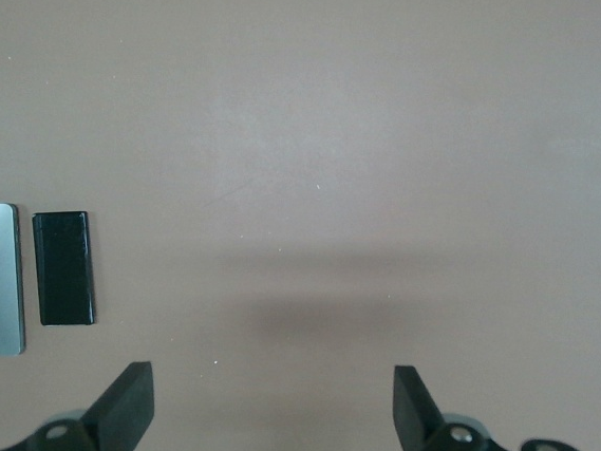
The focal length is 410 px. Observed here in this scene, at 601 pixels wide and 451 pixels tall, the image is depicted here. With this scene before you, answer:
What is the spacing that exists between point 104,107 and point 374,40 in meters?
0.37

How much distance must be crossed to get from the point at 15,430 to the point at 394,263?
58.9 centimetres

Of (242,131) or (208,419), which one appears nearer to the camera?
(242,131)

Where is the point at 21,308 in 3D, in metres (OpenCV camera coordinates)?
(-0.386, 0.116, 0.565)

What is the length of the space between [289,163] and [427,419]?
0.46 metres

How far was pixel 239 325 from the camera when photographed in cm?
56.8

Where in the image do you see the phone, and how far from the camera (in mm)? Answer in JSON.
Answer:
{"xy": [66, 266], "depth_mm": 557}

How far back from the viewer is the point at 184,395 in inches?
22.74

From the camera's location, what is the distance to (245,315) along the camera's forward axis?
0.57 meters

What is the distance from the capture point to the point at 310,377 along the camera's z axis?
574 mm

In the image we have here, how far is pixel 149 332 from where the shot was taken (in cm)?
57.0

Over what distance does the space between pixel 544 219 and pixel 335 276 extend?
296mm

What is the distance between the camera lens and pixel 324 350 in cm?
57.0

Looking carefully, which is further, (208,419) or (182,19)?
(208,419)

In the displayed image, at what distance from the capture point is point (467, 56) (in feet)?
1.75

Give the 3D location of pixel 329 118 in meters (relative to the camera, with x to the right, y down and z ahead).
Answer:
(0.038, -0.141, 0.542)

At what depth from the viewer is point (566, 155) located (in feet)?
1.78
